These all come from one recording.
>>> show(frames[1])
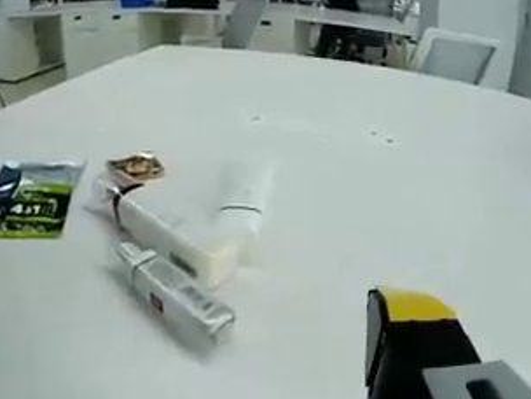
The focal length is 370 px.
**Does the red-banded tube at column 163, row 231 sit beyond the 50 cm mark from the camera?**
No.

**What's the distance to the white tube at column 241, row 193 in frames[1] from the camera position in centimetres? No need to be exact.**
Looks like 37 cm.

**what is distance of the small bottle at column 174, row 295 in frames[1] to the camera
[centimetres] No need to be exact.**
Roughly 25 cm.

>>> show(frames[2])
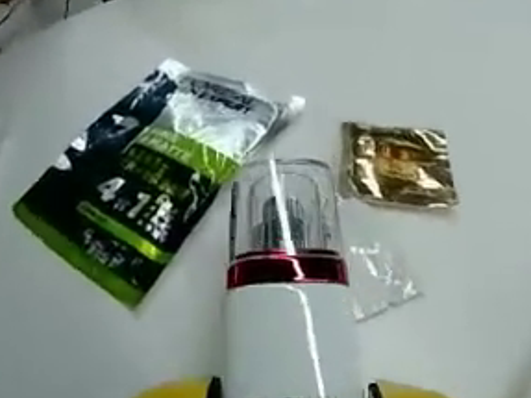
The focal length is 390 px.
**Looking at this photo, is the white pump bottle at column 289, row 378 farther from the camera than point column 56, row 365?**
No.

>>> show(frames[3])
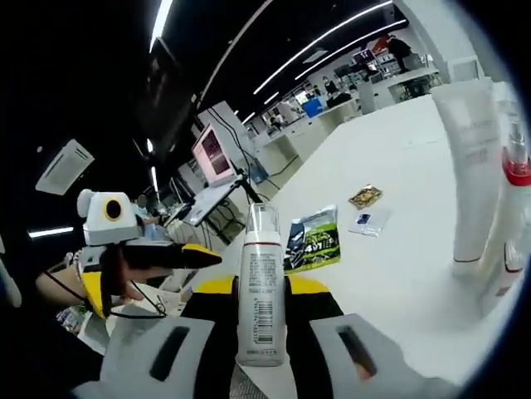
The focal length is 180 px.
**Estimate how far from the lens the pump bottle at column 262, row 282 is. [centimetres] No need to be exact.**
The depth is 10 cm.

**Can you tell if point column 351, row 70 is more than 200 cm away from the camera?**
Yes.

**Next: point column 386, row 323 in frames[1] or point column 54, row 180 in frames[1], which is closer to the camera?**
Point column 386, row 323 in frames[1] is nearer.

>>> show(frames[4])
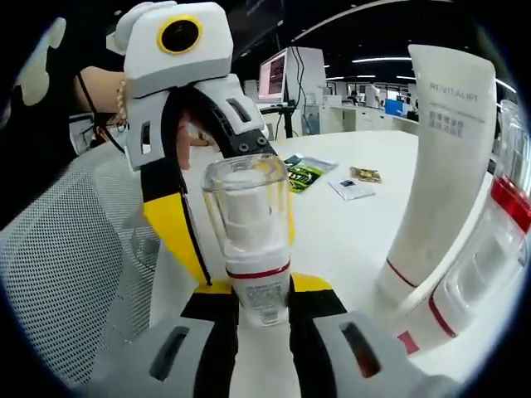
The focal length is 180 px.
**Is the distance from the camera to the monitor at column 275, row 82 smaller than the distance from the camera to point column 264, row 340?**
No.

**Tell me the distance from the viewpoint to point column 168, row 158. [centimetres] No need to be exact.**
The depth is 8 cm.

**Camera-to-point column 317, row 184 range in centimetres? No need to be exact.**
About 30 cm from the camera.

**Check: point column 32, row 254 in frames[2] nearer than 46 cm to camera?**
Yes.

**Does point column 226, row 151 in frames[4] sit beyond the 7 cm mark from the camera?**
Yes.

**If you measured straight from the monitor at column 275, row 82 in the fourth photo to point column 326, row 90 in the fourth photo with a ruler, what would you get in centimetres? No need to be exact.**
Around 344 cm, point to point.

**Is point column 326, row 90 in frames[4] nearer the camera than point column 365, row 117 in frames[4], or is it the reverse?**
Point column 365, row 117 in frames[4] is the nearer one.

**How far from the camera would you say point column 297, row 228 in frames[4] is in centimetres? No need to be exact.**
About 21 cm.

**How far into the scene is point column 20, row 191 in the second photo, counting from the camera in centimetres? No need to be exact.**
Close to 22 cm.

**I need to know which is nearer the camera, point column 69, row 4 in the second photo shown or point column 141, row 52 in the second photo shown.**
That's point column 141, row 52 in the second photo shown.

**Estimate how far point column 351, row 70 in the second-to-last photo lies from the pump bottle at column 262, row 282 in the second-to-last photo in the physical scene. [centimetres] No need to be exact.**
approx 556 cm

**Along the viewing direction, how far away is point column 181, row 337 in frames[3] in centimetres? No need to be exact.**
Approximately 5 cm.

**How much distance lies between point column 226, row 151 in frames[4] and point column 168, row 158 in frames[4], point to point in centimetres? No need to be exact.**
About 4 cm, straight-line.

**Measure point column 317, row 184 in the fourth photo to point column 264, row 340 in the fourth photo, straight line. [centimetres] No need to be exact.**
roughly 26 cm

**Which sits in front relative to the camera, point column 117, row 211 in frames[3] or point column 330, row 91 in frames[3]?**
Point column 117, row 211 in frames[3] is the nearer one.

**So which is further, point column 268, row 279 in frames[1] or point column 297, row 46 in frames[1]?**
Point column 297, row 46 in frames[1], it's more distant.

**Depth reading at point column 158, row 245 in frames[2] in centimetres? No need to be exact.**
18 cm or so.

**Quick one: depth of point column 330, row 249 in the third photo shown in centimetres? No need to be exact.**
28 cm from the camera.

